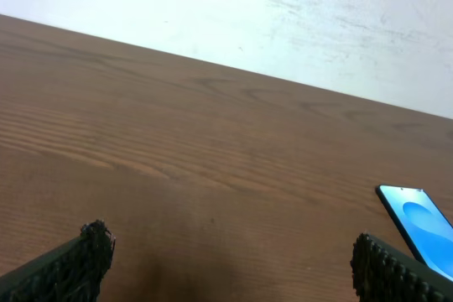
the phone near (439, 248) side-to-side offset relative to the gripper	231 mm to the right.
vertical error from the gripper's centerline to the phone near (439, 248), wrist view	157 mm down.
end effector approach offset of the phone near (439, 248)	151 mm.
